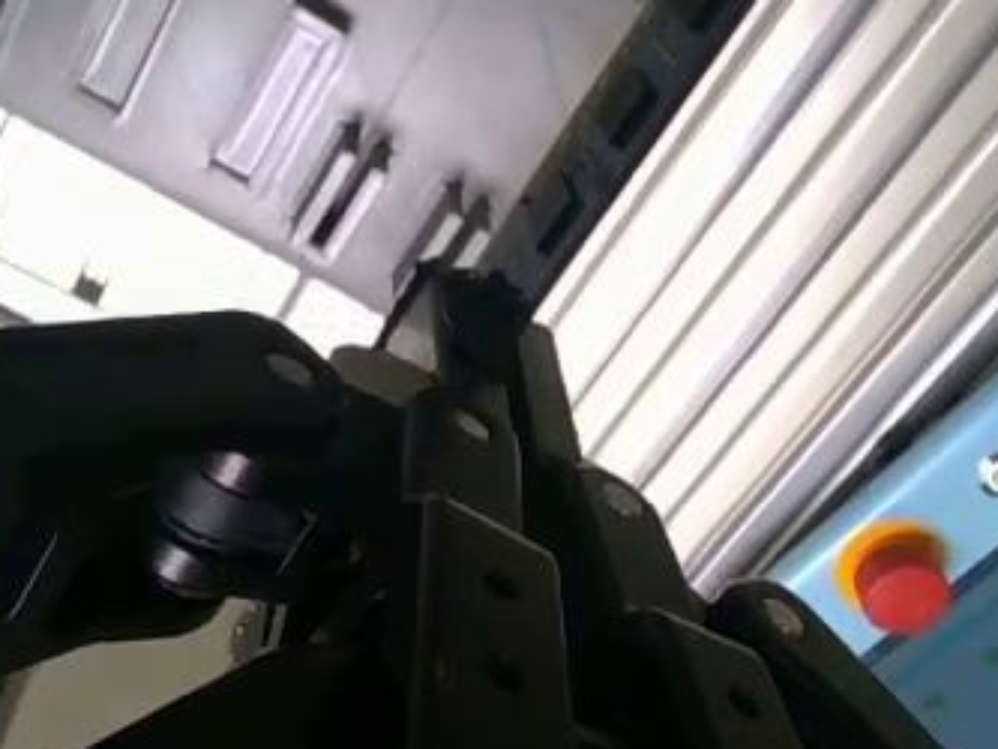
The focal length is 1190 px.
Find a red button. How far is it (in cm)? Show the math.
Location: (903, 588)
Edge pixels: (882, 550), (922, 630)
Size in the image = √((922 - 882)² + (630 - 550)²) = 89 px
Actual size ≈ 3.0 cm
Distance = focal length × actual size / size in the image = 1190 × 3.0 / 89 = 40.1 cm
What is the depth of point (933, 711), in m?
0.437
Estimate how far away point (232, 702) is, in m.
0.079
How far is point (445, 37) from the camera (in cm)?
34.1
